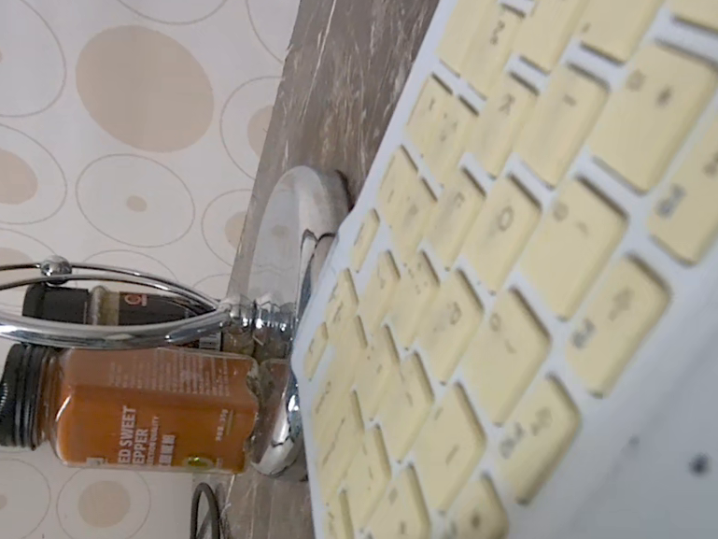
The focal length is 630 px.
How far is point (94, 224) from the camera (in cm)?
60.9
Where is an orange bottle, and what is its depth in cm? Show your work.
Pixel: (161, 406)
Edge pixels: (125, 466), (129, 351)
Span in the image = √((129 − 125)² + (466 − 351)²) = 115 px
Real span ≈ 4.8 cm
Distance from the camera = focal length × real span / span in the image = 630 × 4.8 / 115 = 26.3 cm
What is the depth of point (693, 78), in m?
0.076
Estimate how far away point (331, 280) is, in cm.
17.4
